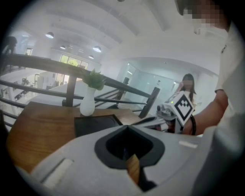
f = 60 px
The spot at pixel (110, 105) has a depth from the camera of 8 ft.
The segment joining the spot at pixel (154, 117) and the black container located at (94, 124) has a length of 1 ft.
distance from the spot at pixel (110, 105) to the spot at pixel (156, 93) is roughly 6 ft
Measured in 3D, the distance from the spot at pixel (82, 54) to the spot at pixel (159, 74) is 22 ft.
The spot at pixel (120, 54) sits 10 ft from the camera.
